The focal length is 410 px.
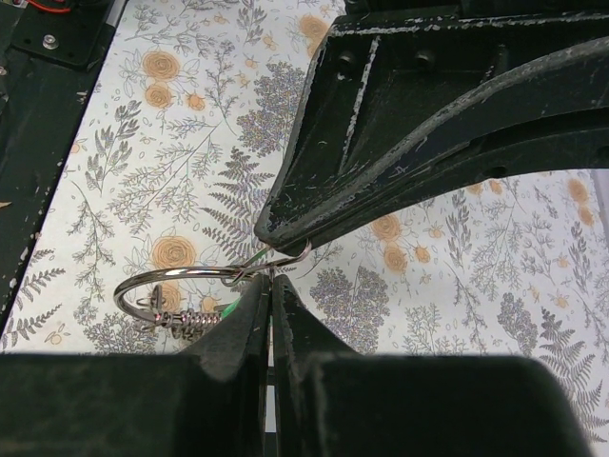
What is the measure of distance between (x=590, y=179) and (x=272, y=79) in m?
0.515

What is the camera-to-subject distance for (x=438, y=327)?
1.490 ft

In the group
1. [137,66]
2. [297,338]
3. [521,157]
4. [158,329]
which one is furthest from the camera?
[137,66]

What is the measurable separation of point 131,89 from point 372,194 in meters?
0.364

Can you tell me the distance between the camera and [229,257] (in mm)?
390

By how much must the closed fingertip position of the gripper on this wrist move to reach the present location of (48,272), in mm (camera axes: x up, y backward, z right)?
(-17, -174, -200)

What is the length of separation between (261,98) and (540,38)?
1.261ft

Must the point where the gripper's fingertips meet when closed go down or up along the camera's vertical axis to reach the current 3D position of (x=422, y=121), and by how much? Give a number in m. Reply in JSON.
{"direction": "up", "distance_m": 0.054}

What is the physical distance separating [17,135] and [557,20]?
0.404 m

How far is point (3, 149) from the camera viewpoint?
34.2cm

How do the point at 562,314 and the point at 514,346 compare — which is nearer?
the point at 514,346

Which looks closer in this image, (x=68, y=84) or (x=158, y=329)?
(x=158, y=329)

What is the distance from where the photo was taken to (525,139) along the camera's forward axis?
0.437ft

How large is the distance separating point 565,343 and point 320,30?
1.640 ft

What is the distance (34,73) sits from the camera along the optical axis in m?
0.375

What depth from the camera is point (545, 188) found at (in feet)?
2.006

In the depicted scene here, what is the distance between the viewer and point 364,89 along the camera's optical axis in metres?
0.142

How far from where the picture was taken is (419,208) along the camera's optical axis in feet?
1.657

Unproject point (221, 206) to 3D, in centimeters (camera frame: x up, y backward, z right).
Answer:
(2.2, -40.5, -8.4)

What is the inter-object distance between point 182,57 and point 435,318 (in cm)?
40.0

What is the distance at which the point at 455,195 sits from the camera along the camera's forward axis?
0.536 meters

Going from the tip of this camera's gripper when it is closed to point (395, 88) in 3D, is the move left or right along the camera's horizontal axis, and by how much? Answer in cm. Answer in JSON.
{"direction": "right", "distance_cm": 4.4}

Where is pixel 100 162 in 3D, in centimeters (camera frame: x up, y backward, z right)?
(6.2, -37.2, -19.2)

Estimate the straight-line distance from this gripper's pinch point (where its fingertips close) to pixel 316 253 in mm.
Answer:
281

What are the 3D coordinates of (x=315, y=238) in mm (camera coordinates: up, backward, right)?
(-4, -148, 4)

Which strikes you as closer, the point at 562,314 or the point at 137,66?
the point at 137,66

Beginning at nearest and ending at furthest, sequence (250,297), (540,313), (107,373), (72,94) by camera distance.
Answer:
(107,373) < (250,297) < (72,94) < (540,313)
